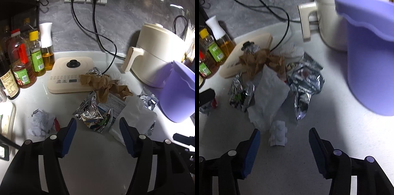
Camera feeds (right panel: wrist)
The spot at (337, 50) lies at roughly 30.2cm from the camera.
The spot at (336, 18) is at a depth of 21.3cm.
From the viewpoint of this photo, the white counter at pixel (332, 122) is 19.1cm away.
